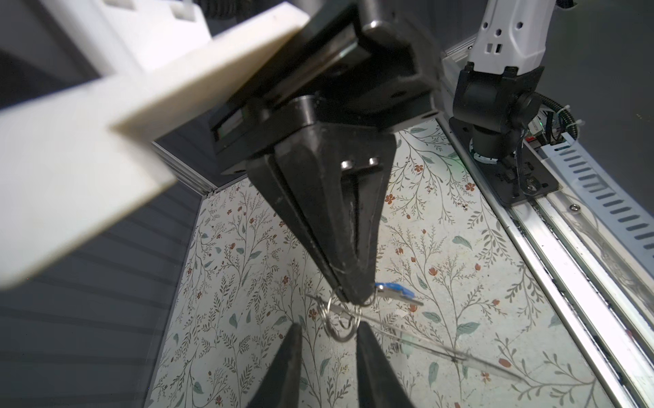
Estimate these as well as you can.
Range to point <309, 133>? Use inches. Roughly 3.1 inches from the viewpoint.
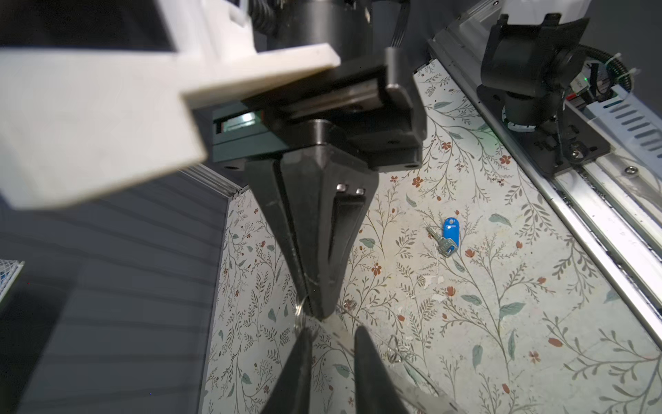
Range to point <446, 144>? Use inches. Roughly 16.3 inches from the viewpoint.
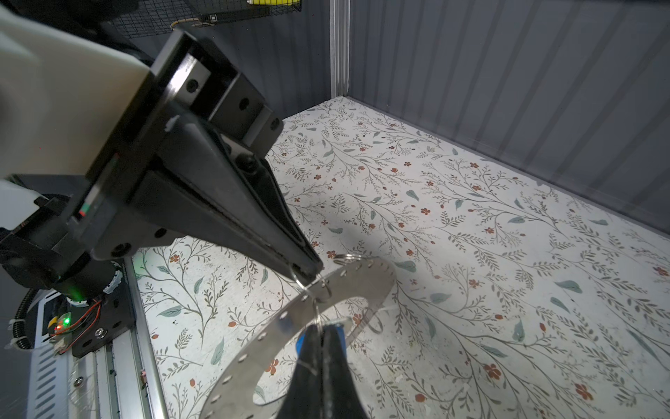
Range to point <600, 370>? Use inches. Roughly 10.7 inches from the viewpoint.
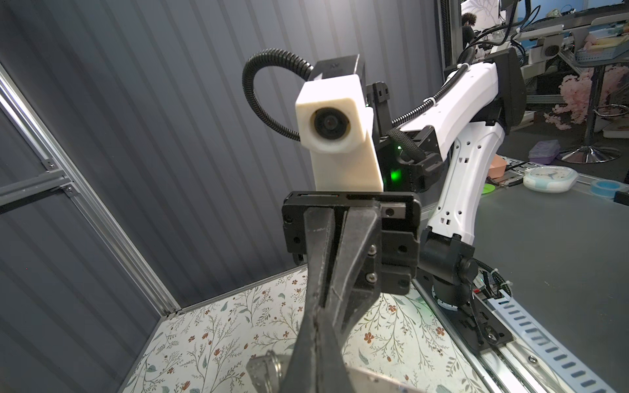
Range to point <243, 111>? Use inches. Roughly 22.1 inches from the viewpoint.
